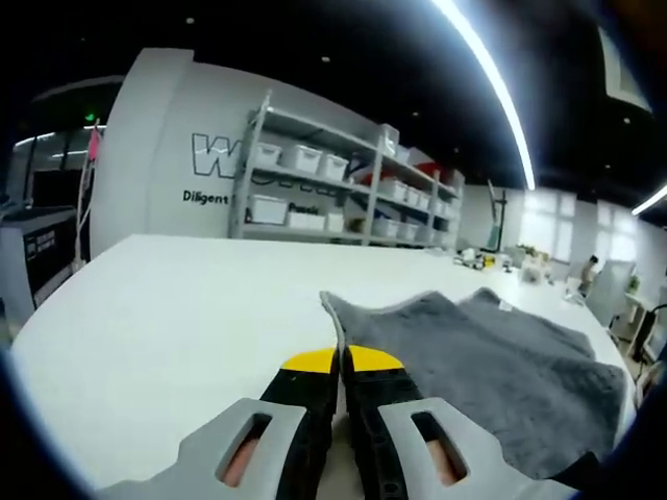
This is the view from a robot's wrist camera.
> How much farther than the spot at pixel 492,250 is the spot at pixel 277,195 from the camera?
A: 1.9 ft
B: 2.6 ft
B
> Determine the distance from the spot at pixel 152,186 to the spot at pixel 247,278.
A: 10.7 ft
B: 7.3 ft
B
> Depth of the spot at pixel 331,144 from the viewer?
A: 27.0 ft
B: 15.3 ft
C: 8.7 ft
C
> How far would I have to move to get from the spot at pixel 171,216 to the spot at pixel 277,195 in a straight line?
A: 2.6 ft
B: 4.3 ft
B
> Is the spot at pixel 171,216 nearer to the camera than the spot at pixel 466,194, or the other way round?
A: the spot at pixel 466,194
B: the spot at pixel 171,216
B
> Which one is closer up, the spot at pixel 152,186 or the spot at pixel 247,278?
A: the spot at pixel 152,186
B: the spot at pixel 247,278
B
> How far are the spot at pixel 492,250 and the spot at pixel 466,194 from each other?
A: 13.8 ft
B: 7.6 ft
C: 2.3 ft
D: 4.2 ft
A
